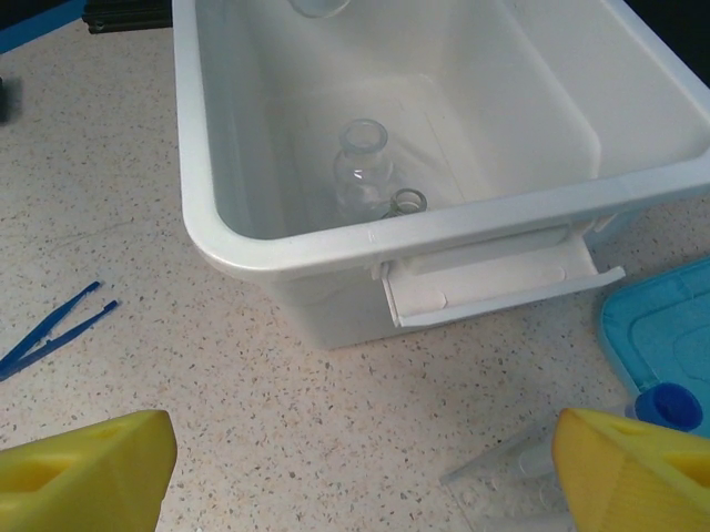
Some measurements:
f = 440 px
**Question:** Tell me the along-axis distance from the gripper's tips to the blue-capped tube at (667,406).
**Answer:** 3.6 centimeters

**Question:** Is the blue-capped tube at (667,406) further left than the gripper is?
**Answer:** no

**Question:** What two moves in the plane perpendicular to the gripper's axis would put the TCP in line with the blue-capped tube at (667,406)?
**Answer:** 9.7 centimeters right, then 2.7 centimeters down

